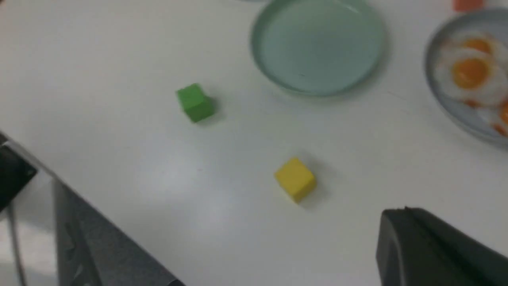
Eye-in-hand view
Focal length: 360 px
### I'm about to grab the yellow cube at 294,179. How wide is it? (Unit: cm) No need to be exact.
4 cm

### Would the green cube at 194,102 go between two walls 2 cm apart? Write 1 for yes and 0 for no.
0

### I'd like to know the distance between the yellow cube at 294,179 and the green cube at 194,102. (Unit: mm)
178 mm

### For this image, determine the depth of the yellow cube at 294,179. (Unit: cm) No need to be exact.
42 cm

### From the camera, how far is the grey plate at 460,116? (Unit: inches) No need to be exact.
18 in

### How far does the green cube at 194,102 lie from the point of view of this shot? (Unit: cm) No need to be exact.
49 cm

